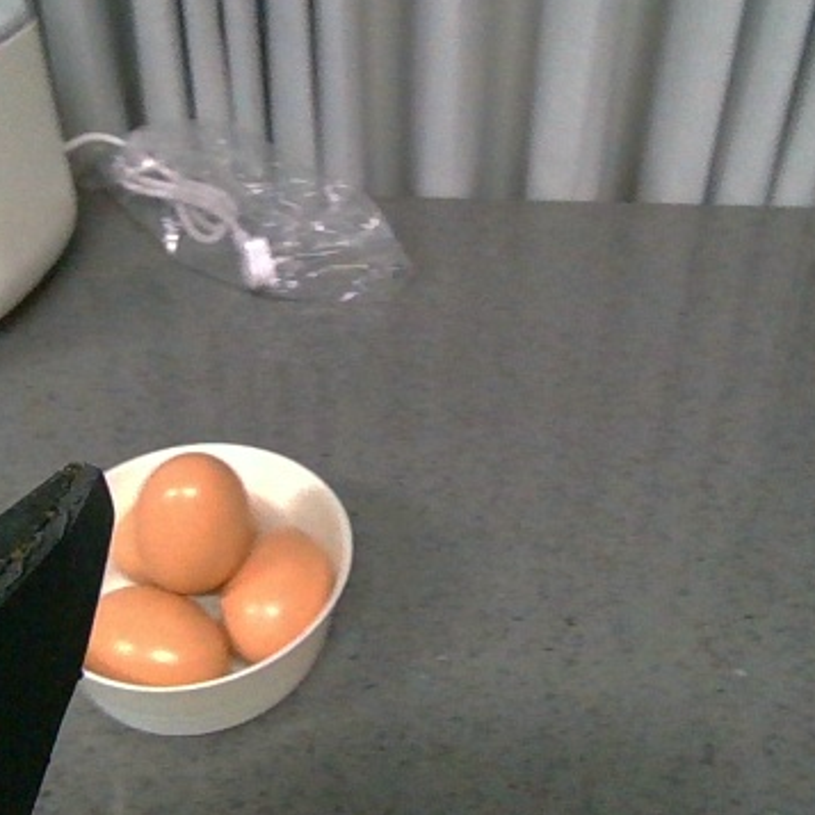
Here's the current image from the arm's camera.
The bowl at [206, 701] is positioned to the gripper's left.
Looking down the gripper's axis, the fingertips are behind the bowl at [206, 701] by 11.5 cm.
